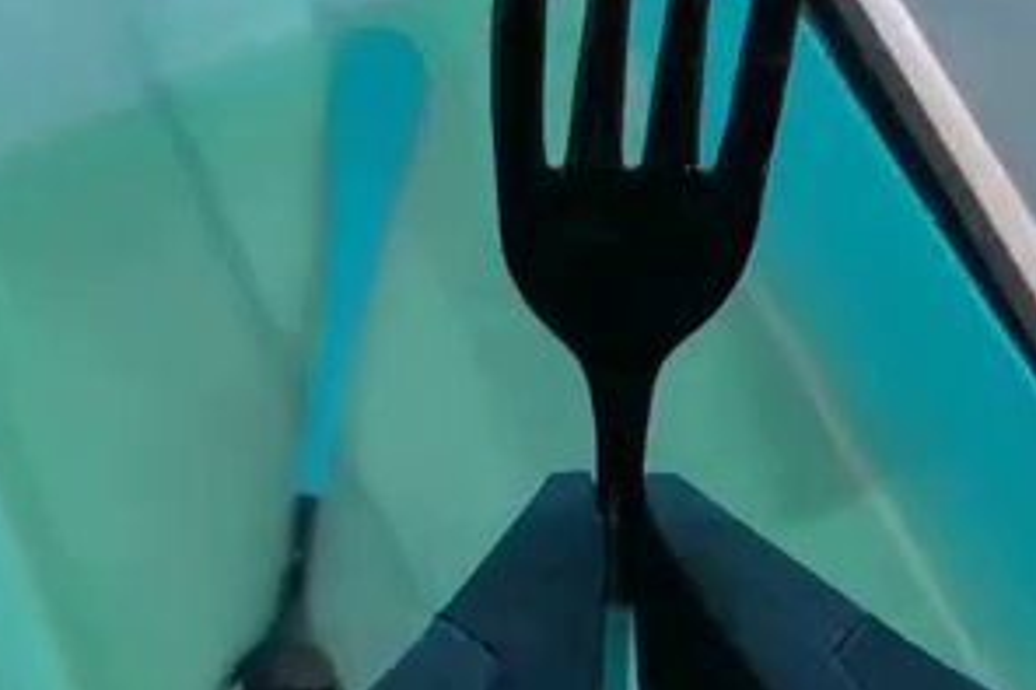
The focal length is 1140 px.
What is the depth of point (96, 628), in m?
0.233
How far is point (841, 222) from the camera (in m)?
0.253
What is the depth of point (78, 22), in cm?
27.3
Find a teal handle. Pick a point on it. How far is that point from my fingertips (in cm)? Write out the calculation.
Where the fingertips would meet: pixel (641, 532), depth: about 10.9 cm
Teal handle: pixel (376, 89), depth: about 27.0 cm
Forward = object depth - fingertip depth = 27.0 - 10.9 = 16.1 cm
Right of the fingertips: about -4.7 cm
Down from the fingertips: about -7.7 cm
Straight-line distance = sqrt(forward^2 + right^2 + down^2) = sqrt(16.1^2 + (-4.7)^2 + (-7.7)^2) = 18.5 cm
